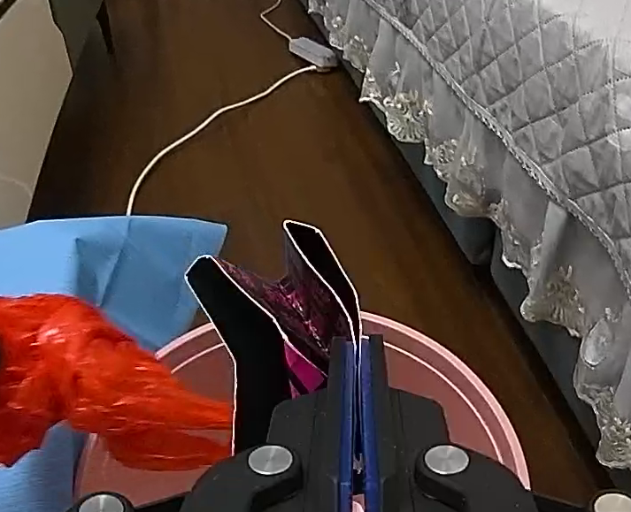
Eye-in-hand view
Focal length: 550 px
Can you tell how far the spot at pixel 386,213 is from the camera?

approximately 0.841 m

Tell me how far into the scene the spot at pixel 364,3 sits, measured from the camera.

approximately 0.799 m

From the camera, how far is the spot at pixel 202,11?

approximately 1.580 m

Out of the spot at pixel 103,300 and the spot at pixel 241,501, which one is the farther away?

the spot at pixel 103,300

Can you estimate how far the spot at pixel 241,501 is from the spot at pixel 386,213?

approximately 0.786 m

